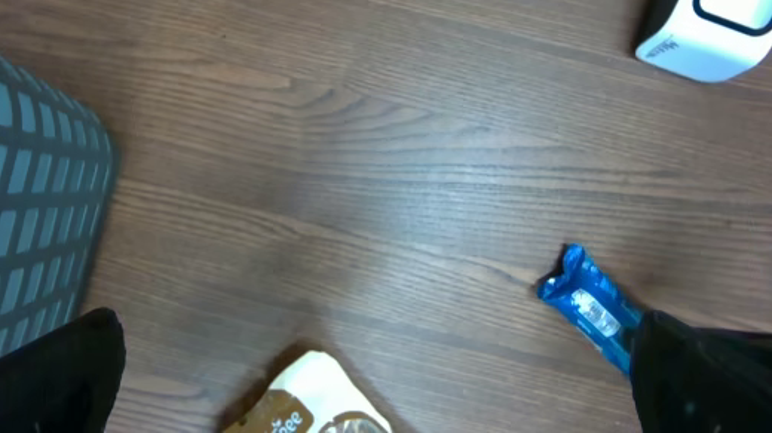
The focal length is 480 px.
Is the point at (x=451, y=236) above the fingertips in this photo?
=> yes
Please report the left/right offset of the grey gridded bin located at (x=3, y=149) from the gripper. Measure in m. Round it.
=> left 0.19 metres
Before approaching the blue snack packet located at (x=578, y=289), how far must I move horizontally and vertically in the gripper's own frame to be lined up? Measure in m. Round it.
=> right 0.18 metres and down 0.21 metres
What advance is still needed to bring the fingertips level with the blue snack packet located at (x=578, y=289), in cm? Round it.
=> about 26 centimetres
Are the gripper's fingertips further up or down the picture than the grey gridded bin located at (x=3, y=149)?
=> down
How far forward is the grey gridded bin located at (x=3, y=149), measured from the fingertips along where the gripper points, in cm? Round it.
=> about 15 centimetres
